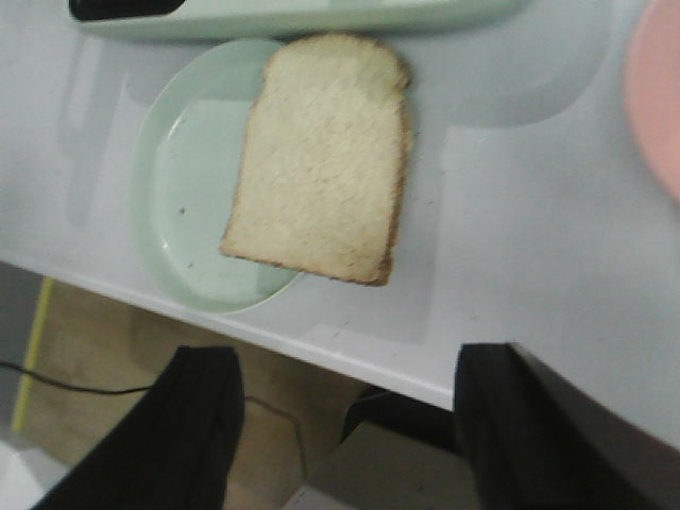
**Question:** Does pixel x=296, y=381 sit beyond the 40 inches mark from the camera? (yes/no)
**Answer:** yes

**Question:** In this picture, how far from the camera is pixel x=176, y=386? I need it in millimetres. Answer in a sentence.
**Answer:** Looking through the camera, pixel x=176, y=386 is about 96 millimetres away.

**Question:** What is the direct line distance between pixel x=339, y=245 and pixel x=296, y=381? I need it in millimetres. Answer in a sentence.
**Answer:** As the crow flies, pixel x=339, y=245 to pixel x=296, y=381 is 1092 millimetres.

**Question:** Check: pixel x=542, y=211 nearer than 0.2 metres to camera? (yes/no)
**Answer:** no

